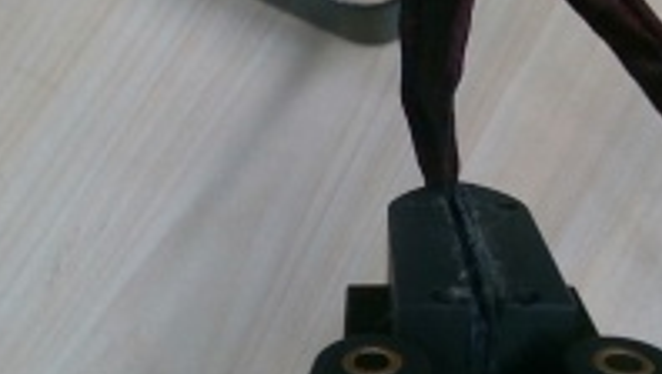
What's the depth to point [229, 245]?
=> Roughly 0.231m.
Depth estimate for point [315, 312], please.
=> Roughly 0.224m.
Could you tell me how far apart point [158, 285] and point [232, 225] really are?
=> Roughly 0.029m.
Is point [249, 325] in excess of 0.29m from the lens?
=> Nope.
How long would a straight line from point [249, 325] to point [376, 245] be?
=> Roughly 0.046m.
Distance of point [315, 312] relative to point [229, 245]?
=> Roughly 0.035m.
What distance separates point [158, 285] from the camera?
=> Roughly 0.230m.
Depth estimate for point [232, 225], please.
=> Roughly 0.232m.
